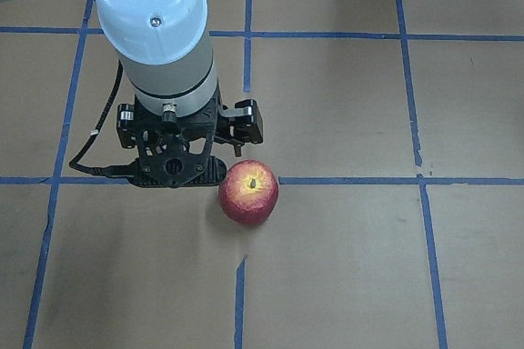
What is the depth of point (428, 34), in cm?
99.0
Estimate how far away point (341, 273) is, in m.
0.798
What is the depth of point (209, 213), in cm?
83.4
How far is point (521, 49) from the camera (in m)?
0.983
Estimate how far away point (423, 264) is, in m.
0.807
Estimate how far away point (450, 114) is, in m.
0.916
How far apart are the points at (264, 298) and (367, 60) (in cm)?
37.9
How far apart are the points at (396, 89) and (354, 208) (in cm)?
19.8
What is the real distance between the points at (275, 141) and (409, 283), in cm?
25.7
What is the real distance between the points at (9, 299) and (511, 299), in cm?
61.7
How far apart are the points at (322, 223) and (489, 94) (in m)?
0.323
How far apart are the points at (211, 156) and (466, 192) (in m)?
0.439
